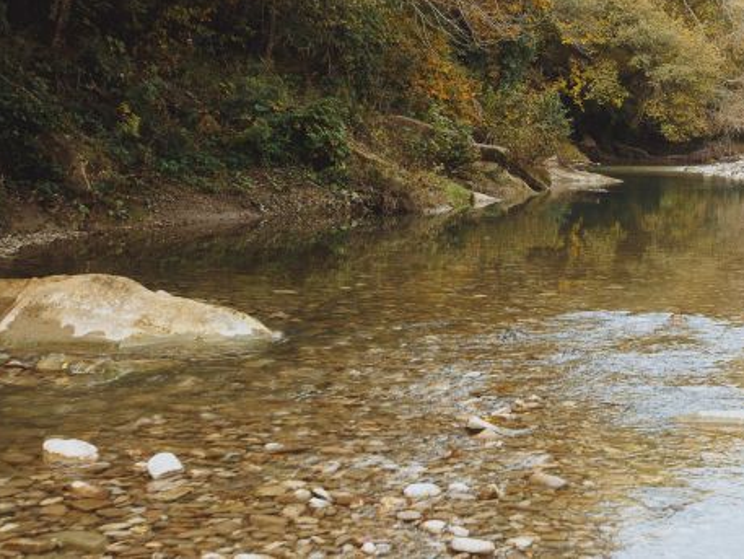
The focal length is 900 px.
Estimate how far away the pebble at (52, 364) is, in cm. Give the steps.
Endpoints: (35, 363), (70, 363)
Actual size ≈ 21.0 cm
Apparent size = 70 − 35 = 35 px
Depth = focal length × actual size ÷ apparent size = 900 × 21.0 ÷ 35 = 540.0 cm
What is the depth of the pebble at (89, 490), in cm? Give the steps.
Endpoints: (67, 486), (106, 493)
Actual size ≈ 15.8 cm
Apparent size = √((106 − 67)² + (493 − 486)²) = 40 px
Depth = focal length × actual size ÷ apparent size = 900 × 15.8 ÷ 40 = 355.5 cm
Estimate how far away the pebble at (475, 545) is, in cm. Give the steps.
Endpoints: (449, 544), (495, 548)
Actual size ≈ 16.5 cm
Apparent size = √((495 − 449)² + (548 − 544)²) = 46 px
Depth = focal length × actual size ÷ apparent size = 900 × 16.5 ÷ 46 = 322.8 cm
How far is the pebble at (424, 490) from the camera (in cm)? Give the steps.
Endpoints: (403, 490), (441, 490)
Actual size ≈ 15.7 cm
Apparent size = 441 − 403 = 38 px
Depth = focal length × actual size ÷ apparent size = 900 × 15.7 ÷ 38 = 371.8 cm
